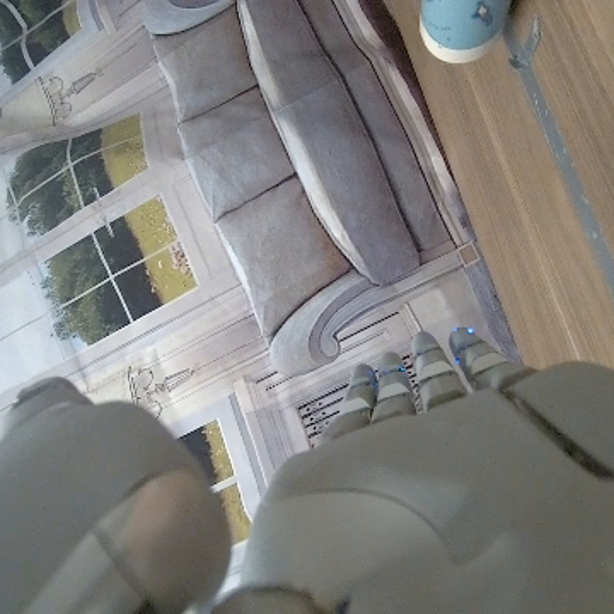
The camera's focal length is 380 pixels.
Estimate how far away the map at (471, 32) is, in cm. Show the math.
Actual size ≈ 5.8 cm
Endpoints: (420, 32), (502, 32)
Size in pixels = 502 − 420 = 82 px
Depth = focal length × actual size / size in pixels = 380 × 5.8 / 82 = 26.9 cm
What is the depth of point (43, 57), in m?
0.76
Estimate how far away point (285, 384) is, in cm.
59.1
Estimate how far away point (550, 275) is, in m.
0.36
